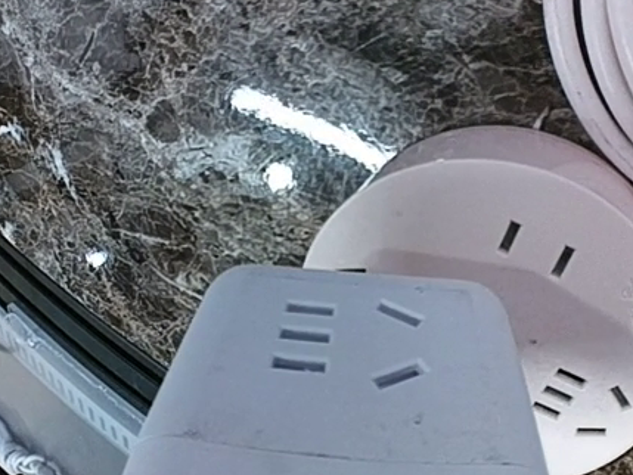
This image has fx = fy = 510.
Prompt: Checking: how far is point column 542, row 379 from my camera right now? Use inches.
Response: 4.4 inches, roughly.

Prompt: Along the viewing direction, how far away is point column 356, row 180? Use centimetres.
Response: Point column 356, row 180 sits about 14.6 centimetres away.

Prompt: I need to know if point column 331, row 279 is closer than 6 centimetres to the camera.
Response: no

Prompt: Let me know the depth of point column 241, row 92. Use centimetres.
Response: About 15.2 centimetres from the camera.

